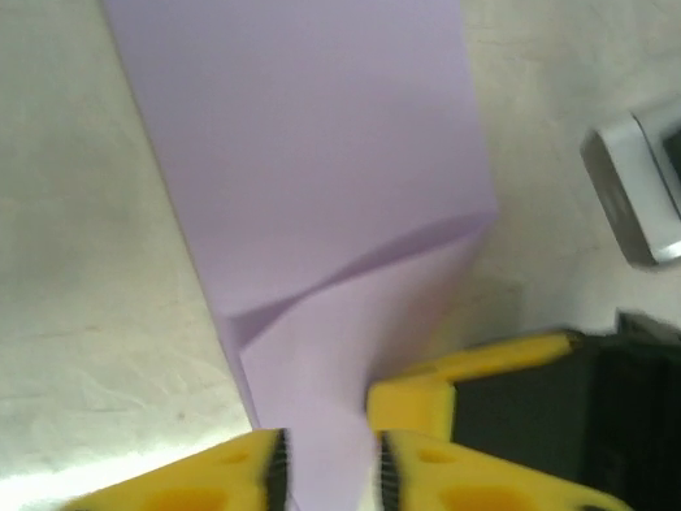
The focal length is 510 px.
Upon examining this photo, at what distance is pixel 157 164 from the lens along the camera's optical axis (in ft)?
0.431

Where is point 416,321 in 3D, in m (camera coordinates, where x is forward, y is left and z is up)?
(0.176, -0.026, -0.023)

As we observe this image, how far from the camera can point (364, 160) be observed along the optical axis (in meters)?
0.159

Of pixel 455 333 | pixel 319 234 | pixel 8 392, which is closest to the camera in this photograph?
pixel 8 392

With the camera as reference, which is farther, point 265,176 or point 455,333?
point 455,333

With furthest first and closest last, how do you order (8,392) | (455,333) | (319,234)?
(455,333)
(319,234)
(8,392)

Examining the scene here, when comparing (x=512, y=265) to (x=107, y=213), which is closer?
(x=107, y=213)

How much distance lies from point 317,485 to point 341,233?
0.275 ft

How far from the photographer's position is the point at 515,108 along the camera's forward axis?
0.604 ft

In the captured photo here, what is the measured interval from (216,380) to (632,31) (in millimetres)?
207

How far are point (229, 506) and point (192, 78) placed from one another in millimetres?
107

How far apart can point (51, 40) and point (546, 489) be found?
134 millimetres

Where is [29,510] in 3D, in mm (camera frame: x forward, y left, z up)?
(128, 80, -66)

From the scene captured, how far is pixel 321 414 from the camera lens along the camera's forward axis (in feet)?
0.538

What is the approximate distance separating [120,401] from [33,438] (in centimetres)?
2.2

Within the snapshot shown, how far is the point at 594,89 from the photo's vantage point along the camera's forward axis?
0.201 m

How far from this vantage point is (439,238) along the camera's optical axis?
17.6 centimetres

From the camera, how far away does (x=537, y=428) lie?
12.9 centimetres

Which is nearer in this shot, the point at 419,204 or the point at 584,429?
the point at 584,429

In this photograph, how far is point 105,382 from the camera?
0.132 meters

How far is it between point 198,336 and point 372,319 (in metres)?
0.057

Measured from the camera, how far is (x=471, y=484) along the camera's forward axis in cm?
7.0

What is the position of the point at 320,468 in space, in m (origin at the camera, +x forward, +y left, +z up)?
(0.166, 0.007, -0.070)
